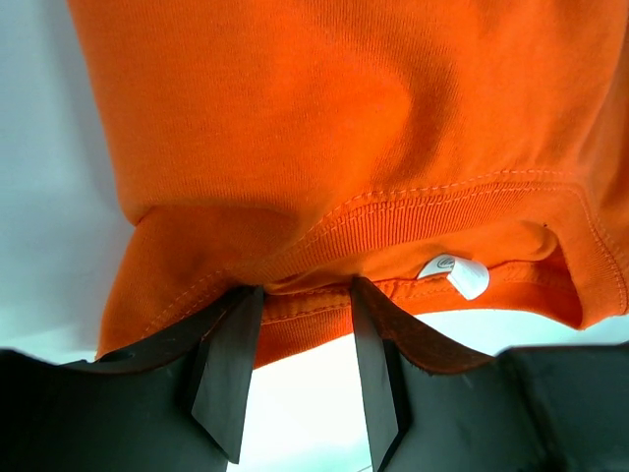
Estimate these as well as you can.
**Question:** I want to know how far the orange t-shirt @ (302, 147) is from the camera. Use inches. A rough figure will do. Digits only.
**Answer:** 4

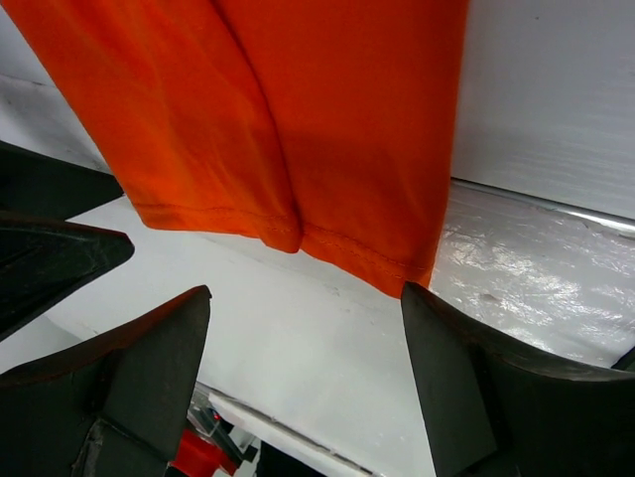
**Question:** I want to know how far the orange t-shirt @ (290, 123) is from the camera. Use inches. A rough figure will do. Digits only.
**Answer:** 6

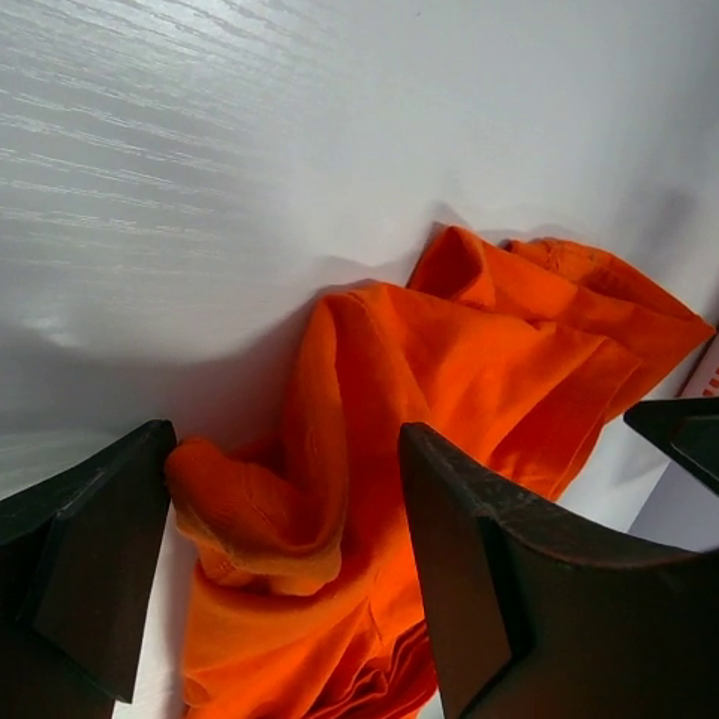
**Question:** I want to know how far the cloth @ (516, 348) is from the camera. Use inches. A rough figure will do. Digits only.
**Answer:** 8

